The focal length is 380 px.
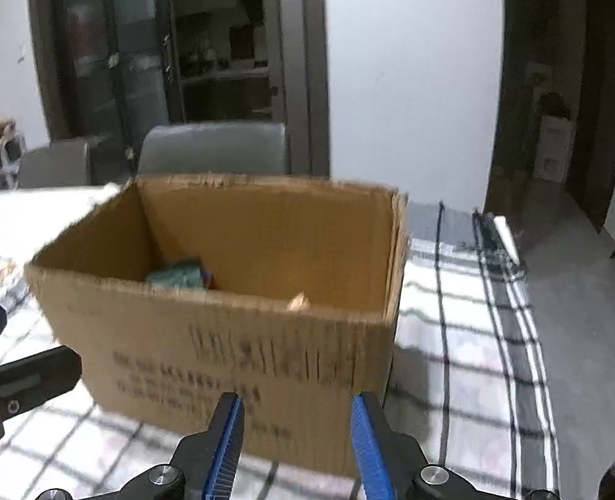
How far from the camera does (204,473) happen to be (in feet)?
0.23

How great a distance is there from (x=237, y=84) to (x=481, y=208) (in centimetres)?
271.4

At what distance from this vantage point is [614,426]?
913 millimetres

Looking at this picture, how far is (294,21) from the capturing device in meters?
1.30

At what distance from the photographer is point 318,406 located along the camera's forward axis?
0.18 m

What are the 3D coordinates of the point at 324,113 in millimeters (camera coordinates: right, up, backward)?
(63, 503, -1340)

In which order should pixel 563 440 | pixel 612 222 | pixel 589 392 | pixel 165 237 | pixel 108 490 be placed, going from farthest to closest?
1. pixel 612 222
2. pixel 589 392
3. pixel 563 440
4. pixel 165 237
5. pixel 108 490

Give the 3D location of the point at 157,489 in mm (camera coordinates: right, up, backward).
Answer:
(-31, -48, -63)

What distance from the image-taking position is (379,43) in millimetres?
1146

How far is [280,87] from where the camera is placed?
1.58 metres

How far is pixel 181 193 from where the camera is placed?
31.2 centimetres

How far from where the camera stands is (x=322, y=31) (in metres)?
1.18

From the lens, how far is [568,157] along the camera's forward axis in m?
2.70

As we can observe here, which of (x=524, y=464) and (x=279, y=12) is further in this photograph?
(x=279, y=12)

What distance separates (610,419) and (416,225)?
1.18 m

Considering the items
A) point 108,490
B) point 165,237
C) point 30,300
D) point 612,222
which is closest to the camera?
point 108,490

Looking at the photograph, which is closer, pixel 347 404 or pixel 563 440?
pixel 347 404

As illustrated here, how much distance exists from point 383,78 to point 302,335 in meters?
1.25

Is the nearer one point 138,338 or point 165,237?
point 138,338

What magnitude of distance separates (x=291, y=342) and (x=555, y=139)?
345.1cm

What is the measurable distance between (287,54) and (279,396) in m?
1.52

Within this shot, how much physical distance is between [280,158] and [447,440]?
1.893 feet

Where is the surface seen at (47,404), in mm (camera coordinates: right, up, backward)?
(-247, -137, -278)
